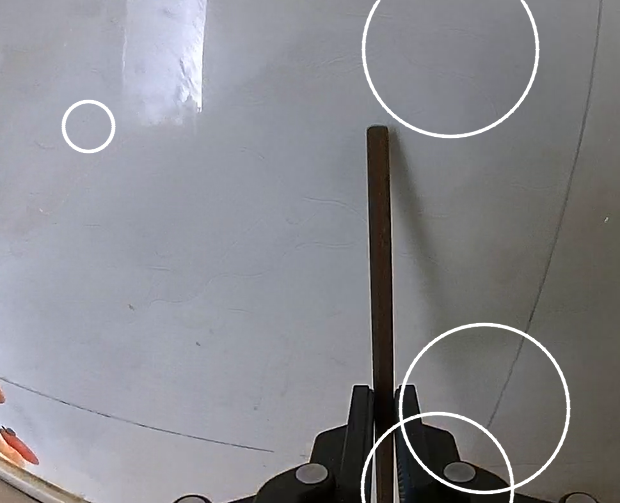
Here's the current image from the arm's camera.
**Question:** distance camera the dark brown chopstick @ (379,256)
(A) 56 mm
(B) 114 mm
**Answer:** B

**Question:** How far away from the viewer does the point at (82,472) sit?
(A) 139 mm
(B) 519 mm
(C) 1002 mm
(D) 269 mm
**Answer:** D

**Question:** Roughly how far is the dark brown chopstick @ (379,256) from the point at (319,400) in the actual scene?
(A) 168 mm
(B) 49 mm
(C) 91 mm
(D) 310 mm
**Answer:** C

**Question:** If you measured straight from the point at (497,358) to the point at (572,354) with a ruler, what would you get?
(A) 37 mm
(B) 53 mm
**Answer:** A

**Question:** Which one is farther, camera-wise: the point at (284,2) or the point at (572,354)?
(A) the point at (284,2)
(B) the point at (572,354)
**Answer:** B

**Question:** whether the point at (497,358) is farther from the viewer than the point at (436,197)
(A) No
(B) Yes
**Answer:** B

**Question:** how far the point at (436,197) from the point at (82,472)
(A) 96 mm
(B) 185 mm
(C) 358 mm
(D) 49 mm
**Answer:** C

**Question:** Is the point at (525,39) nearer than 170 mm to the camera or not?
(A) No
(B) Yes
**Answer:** B

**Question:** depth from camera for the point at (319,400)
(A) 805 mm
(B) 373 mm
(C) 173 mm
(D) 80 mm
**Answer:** C

